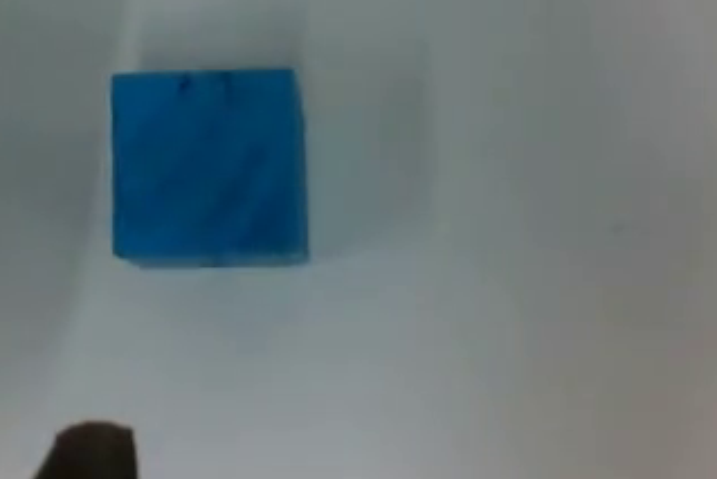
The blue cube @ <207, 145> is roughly 0.05m across.
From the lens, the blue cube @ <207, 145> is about 0.36m away.
